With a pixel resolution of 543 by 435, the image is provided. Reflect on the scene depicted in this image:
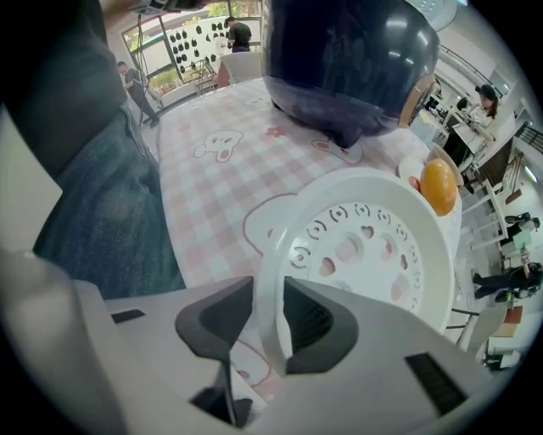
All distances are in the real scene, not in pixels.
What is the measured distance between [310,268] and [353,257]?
0.052m

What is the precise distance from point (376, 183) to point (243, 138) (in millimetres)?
211

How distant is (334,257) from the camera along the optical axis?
12.6 cm

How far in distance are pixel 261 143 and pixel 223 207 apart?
0.123 m

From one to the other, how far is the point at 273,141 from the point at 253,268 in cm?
18.9

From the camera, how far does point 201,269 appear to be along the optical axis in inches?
4.78

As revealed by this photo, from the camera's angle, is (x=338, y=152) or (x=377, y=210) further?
(x=338, y=152)

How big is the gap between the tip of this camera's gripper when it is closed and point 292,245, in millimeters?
42

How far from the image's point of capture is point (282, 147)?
185mm

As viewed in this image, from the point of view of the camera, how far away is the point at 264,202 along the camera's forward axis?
149 mm

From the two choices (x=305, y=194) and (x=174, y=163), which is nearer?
(x=305, y=194)

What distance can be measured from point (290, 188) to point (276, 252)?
8.3 cm

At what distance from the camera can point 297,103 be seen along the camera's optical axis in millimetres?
146

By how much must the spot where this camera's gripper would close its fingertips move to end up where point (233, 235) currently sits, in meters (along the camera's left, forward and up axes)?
(0.033, 0.029, 0.031)

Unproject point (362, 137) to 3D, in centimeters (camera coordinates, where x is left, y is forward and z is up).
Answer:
(-18.2, 19.8, 15.5)

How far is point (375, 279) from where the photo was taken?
0.380ft

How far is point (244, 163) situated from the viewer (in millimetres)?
175

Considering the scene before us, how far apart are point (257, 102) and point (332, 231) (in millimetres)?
342

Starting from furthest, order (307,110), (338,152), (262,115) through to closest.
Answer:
(262,115) → (338,152) → (307,110)

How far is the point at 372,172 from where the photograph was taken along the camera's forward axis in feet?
0.420

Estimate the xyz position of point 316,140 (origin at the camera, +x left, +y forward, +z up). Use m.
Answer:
(-0.078, 0.190, 0.125)

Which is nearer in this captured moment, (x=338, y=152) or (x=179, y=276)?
(x=179, y=276)

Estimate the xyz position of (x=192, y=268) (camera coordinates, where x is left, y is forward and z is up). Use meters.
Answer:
(0.086, 0.122, -0.059)

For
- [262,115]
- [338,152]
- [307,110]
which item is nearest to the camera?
[307,110]

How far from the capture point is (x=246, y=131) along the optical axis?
8.11 inches

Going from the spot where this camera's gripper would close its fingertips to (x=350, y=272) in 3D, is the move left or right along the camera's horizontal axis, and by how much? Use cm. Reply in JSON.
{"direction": "right", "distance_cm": 9.5}
